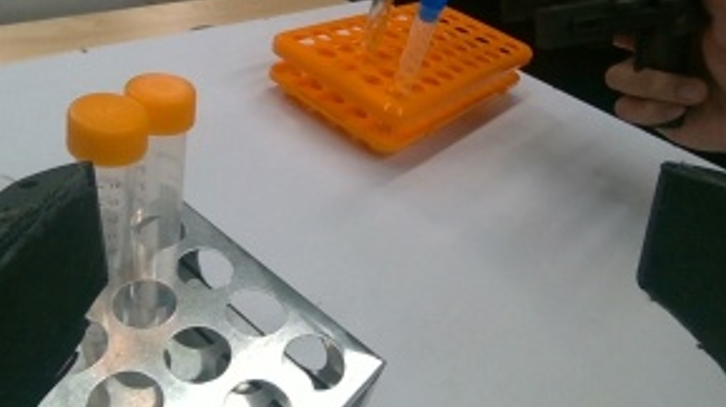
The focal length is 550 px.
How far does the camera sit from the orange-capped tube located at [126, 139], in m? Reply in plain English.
Depth: 0.144 m.
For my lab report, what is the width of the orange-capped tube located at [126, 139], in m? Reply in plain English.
I'd say 0.019 m.
